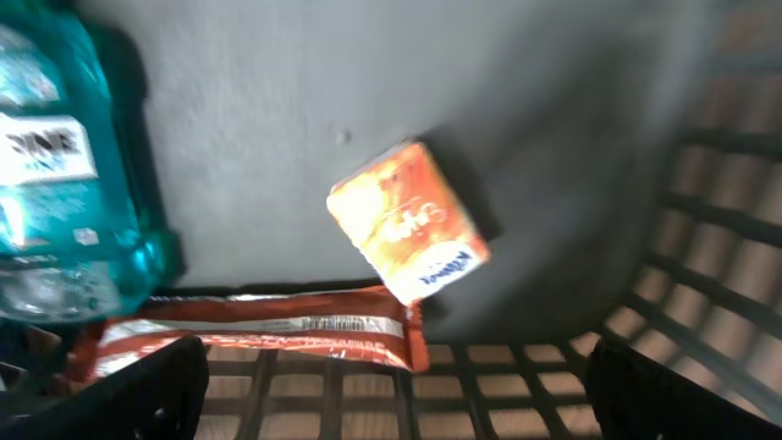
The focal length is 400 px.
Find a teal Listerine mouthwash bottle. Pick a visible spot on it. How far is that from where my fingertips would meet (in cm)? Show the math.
Where the fingertips would meet: at (389, 360), depth ~ 9.5 cm
Teal Listerine mouthwash bottle: at (88, 245), depth ~ 17.6 cm
Ahead = object depth - fingertip depth = 17.6 - 9.5 = 8.1 cm
Right of the fingertips ~ -13.6 cm
Down from the fingertips ~ -2.3 cm
Straight-line distance = sqrt(ahead**2 + right**2 + down**2) = sqrt(8.1**2 + (-13.6)**2 + (-2.3)**2) = 16.0 cm
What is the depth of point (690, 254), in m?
0.21
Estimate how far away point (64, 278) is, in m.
0.17
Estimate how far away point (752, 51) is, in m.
0.18
